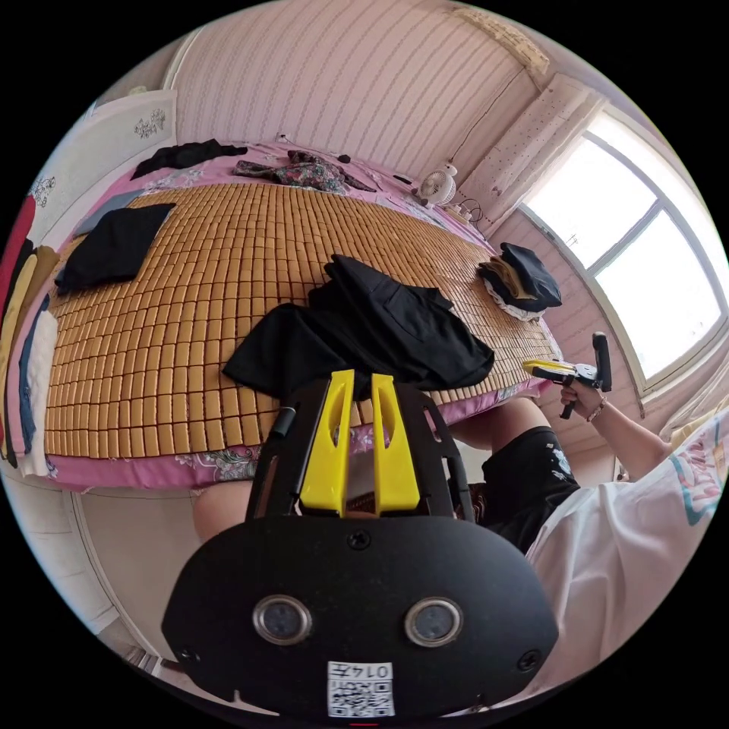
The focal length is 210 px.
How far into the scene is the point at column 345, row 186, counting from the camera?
That's 82.9 cm.
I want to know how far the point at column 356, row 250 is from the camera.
It's about 58.8 cm away.
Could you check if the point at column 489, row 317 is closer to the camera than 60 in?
yes
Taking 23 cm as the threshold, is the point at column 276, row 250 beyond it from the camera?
yes
